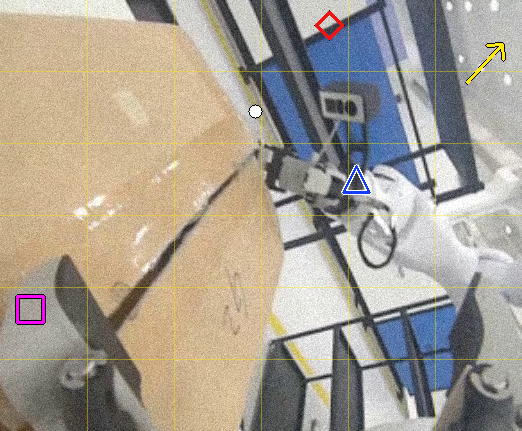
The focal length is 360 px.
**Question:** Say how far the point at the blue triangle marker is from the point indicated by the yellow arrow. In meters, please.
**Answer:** Around 6.04 metres

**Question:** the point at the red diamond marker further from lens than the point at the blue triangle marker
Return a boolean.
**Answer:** True

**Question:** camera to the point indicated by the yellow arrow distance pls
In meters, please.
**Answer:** Around 4.97 metres

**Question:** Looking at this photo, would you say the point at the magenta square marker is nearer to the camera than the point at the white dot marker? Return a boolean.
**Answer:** True

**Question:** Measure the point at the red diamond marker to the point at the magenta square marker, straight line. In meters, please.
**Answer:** Around 3.03 metres

